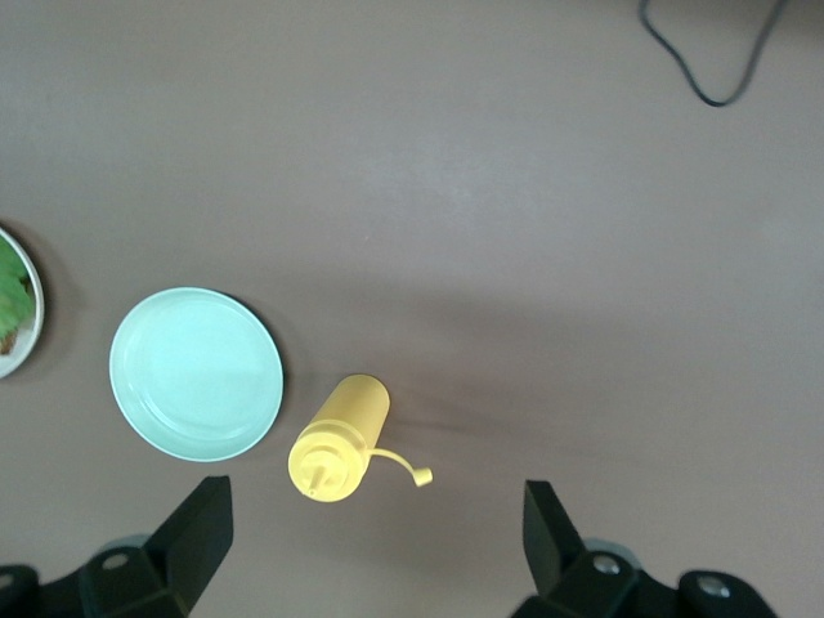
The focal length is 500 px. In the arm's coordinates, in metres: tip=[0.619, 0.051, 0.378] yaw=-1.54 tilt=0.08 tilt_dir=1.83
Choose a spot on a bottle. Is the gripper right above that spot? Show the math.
Bottle: pixel (330, 456)
Spot straight below the gripper: (429, 319)
Gap right in the picture: about -0.073 m
Gap up in the picture: about -0.085 m
Picture right, in the arm's axes = (cos(yaw), sin(yaw)) = (cos(-1.54), sin(-1.54)) = (0.031, -1.000)
Picture up, in the arm's axes = (-sin(yaw), cos(yaw)) = (1.000, 0.031)
Move = gap right * picture right + gap up * picture up = -0.073 * (0.031, -1.000) + (-0.085) * (1.000, 0.031) = (-0.087, 0.070) m
New position = tip + move = (0.619, 0.051) + (-0.087, 0.070) = (0.532, 0.121) m
Length of the move = sqrt((-0.087)^2 + 0.070^2) = 0.112 m
Lined up (within 0.02 m)? 0.112 >= 0.02, so no
